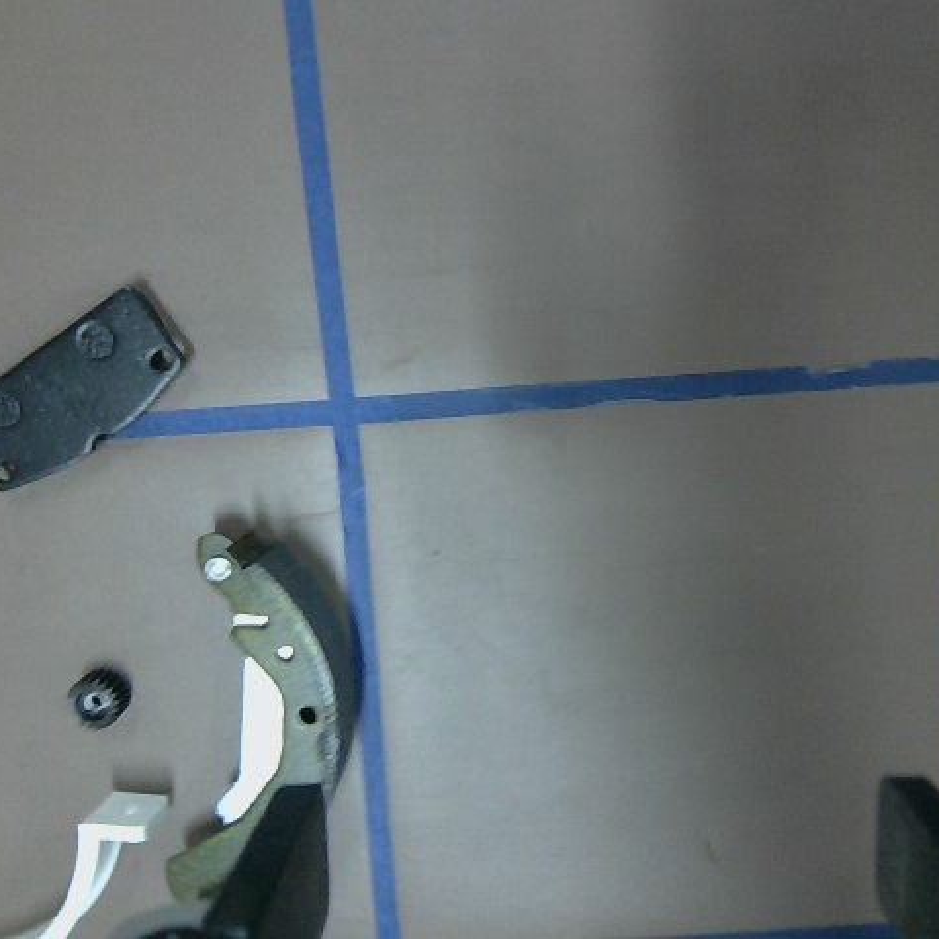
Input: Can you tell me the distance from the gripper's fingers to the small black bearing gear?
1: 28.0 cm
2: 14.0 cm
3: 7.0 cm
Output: 1: 28.0 cm
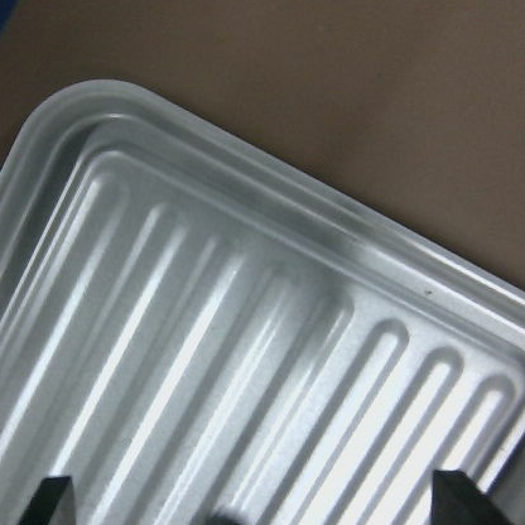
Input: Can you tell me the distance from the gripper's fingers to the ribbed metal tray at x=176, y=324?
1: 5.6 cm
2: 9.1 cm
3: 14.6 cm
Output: 1: 5.6 cm
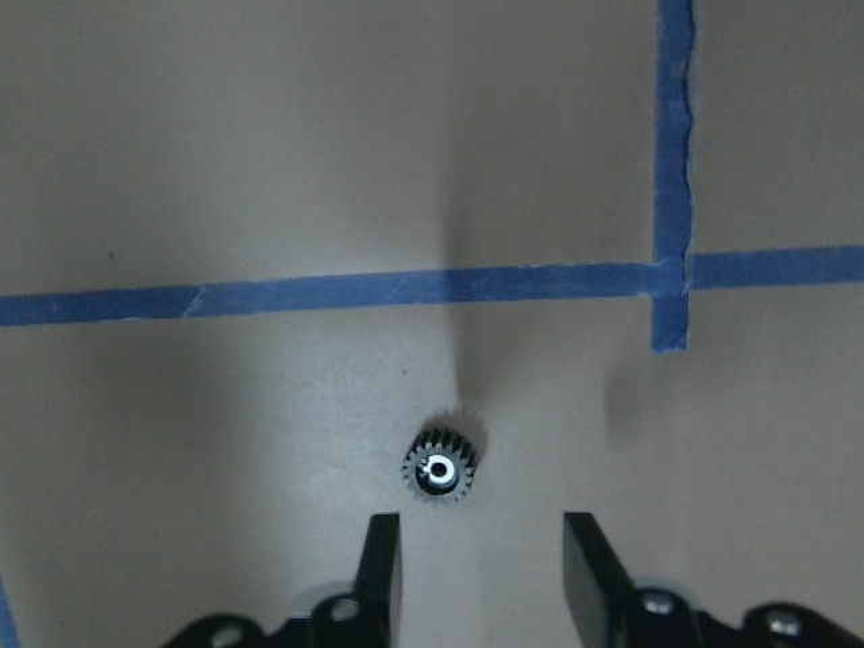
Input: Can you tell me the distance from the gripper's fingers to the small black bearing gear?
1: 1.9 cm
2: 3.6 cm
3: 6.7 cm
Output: 2: 3.6 cm
